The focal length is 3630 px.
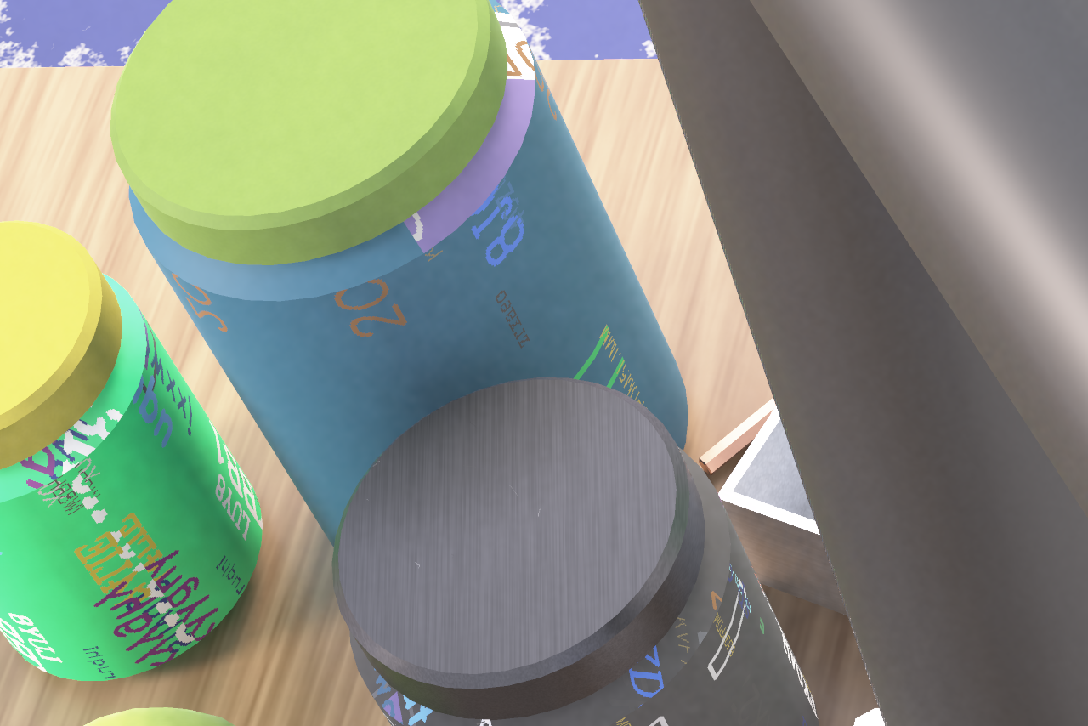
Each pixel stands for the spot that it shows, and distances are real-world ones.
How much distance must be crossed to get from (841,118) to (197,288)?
0.354 metres

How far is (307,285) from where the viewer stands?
713 mm

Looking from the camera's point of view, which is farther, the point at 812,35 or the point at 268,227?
the point at 268,227

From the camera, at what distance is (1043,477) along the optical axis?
0.502 metres

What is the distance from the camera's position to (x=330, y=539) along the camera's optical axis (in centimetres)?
81.1

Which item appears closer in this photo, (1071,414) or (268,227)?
(1071,414)

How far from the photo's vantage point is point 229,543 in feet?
2.669

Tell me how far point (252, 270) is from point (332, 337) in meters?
0.021

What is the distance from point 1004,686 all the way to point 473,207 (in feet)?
0.715

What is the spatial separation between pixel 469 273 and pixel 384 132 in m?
0.035

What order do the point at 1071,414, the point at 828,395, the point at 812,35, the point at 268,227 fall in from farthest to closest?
the point at 268,227 > the point at 828,395 > the point at 812,35 > the point at 1071,414

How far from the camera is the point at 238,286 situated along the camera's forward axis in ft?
2.358

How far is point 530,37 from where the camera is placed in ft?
6.546

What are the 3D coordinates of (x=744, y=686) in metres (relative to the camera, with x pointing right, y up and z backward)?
(0.039, -0.063, -0.706)

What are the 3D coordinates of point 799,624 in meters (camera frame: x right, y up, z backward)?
(0.055, -0.056, -0.776)

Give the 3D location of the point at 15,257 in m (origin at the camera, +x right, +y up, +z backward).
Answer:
(-0.114, 0.023, -0.780)

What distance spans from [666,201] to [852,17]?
19.05 inches

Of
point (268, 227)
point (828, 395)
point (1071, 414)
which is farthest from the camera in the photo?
point (268, 227)

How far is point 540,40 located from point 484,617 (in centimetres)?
133.0

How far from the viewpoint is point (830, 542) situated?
0.527 meters

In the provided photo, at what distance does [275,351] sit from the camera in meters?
0.731

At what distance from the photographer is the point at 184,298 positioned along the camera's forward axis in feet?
2.424
